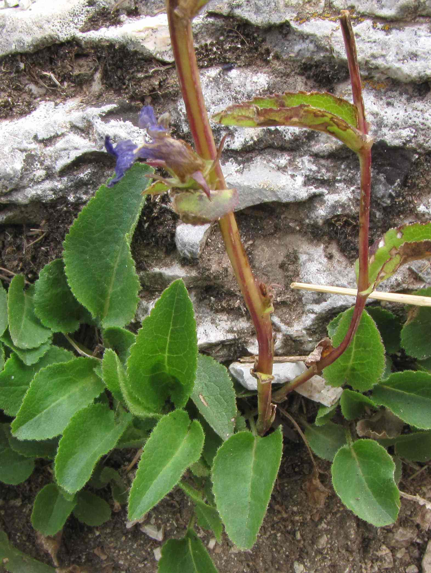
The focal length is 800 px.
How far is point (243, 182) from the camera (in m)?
0.371
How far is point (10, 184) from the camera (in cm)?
38.0
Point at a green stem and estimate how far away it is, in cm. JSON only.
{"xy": [361, 216], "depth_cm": 28.8}
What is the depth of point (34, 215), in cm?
39.3
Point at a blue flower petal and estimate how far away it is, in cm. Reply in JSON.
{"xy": [121, 157], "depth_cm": 25.9}
